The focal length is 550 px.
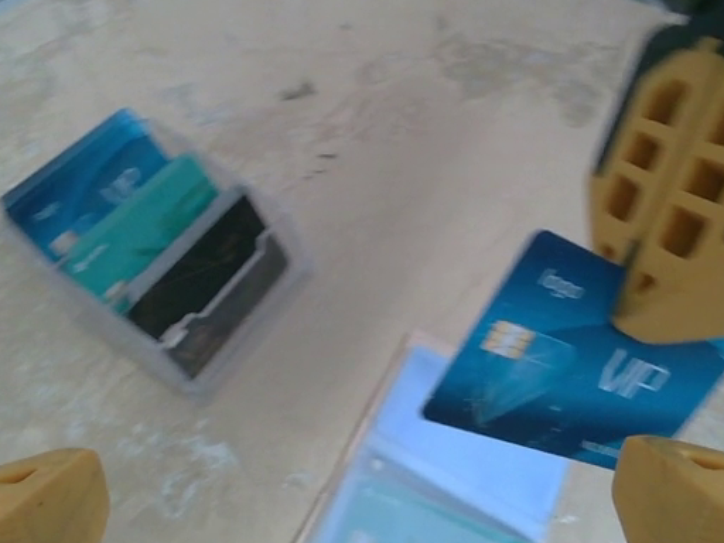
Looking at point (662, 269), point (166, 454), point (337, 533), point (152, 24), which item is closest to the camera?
point (662, 269)

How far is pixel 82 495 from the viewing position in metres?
0.09

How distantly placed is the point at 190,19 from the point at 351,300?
317 millimetres

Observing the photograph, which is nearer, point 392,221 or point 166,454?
point 166,454

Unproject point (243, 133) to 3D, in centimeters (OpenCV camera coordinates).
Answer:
(-8.7, -10.2, 40.3)

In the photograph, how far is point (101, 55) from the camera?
1.447 ft

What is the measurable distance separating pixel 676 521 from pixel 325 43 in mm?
464

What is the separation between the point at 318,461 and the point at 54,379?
148 mm

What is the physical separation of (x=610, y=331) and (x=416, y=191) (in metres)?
0.26

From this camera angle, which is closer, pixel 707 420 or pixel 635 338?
pixel 635 338

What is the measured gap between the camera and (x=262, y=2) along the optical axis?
50.1 centimetres

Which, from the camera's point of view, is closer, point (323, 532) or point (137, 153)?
point (323, 532)

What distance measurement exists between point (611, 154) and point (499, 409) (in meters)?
0.07

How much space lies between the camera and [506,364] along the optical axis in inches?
5.28

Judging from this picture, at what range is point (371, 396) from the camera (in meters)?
0.30

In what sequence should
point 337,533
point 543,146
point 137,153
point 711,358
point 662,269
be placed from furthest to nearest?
point 543,146 → point 137,153 → point 337,533 → point 711,358 → point 662,269

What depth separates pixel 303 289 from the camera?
0.33 m

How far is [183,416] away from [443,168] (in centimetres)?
24.1

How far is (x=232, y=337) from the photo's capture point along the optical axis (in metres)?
0.31

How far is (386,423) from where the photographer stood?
0.942 ft

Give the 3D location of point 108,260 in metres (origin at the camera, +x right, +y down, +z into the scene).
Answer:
(-0.127, -0.005, 0.272)

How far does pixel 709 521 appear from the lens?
7.0cm

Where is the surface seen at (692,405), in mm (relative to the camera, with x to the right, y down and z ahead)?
(91, 37, 154)
